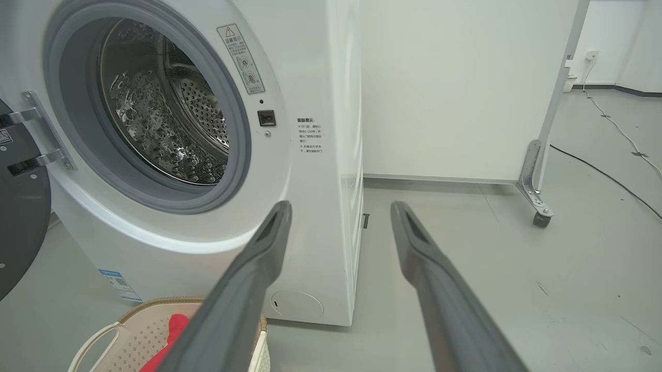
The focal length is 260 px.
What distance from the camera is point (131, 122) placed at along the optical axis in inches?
20.62

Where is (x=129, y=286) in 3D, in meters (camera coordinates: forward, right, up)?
(0.570, -0.461, -0.237)

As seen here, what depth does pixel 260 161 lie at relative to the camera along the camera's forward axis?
364mm

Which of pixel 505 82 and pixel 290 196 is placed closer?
pixel 290 196

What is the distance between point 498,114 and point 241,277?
942 mm

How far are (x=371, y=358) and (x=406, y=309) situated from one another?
0.458 feet

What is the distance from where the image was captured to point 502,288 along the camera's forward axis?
612 mm

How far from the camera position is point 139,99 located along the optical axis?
0.60m

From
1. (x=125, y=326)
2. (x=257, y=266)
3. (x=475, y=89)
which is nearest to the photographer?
(x=257, y=266)

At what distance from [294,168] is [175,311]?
380mm

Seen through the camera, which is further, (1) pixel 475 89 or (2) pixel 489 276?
(1) pixel 475 89

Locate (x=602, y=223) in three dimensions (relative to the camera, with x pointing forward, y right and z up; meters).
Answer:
(0.778, 0.875, -0.129)

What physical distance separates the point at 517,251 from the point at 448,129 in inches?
16.68

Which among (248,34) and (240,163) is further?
(240,163)

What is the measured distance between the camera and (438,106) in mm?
817

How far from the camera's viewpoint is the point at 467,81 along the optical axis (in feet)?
2.50

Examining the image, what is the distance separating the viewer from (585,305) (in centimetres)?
55.0

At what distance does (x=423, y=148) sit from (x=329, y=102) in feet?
2.29

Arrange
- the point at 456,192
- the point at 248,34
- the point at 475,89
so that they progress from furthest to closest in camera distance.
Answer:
1. the point at 456,192
2. the point at 475,89
3. the point at 248,34

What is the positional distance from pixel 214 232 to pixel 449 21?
789 millimetres

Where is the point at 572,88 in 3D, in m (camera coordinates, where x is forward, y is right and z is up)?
(2.353, 2.327, 0.915)

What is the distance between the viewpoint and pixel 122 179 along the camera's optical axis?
43.2 cm

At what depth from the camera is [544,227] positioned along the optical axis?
0.78 m
